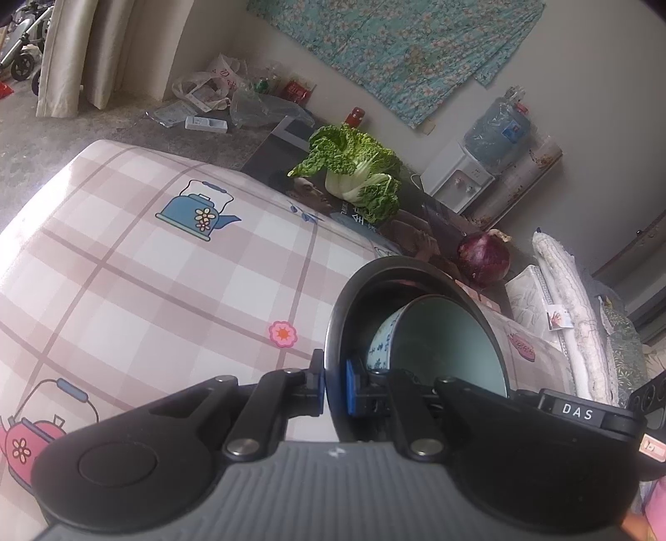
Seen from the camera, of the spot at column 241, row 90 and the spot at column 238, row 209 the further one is the spot at column 241, row 90.
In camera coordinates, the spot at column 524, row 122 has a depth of 127.8 centimeters.
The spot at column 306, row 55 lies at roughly 137.2 centimeters from the camera.
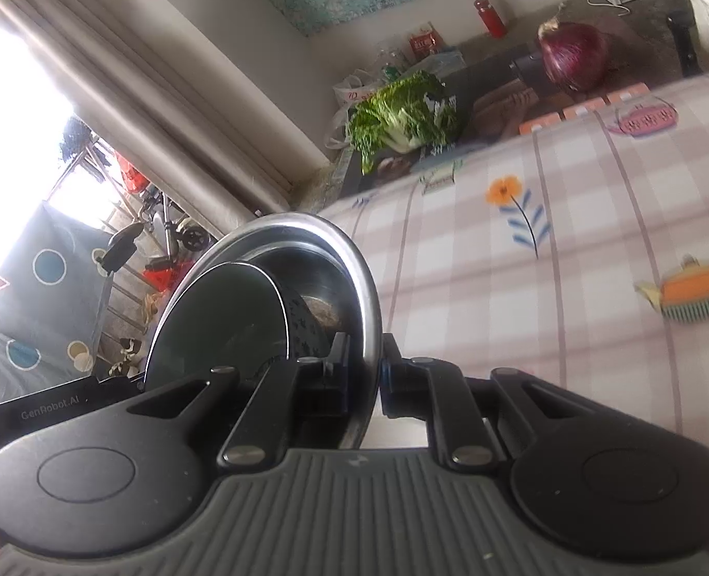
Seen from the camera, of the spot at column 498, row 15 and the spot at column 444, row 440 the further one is the spot at column 498, row 15.
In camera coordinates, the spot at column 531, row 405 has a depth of 7.2 centimeters.
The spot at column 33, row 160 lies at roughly 169.1 centimeters from the camera.
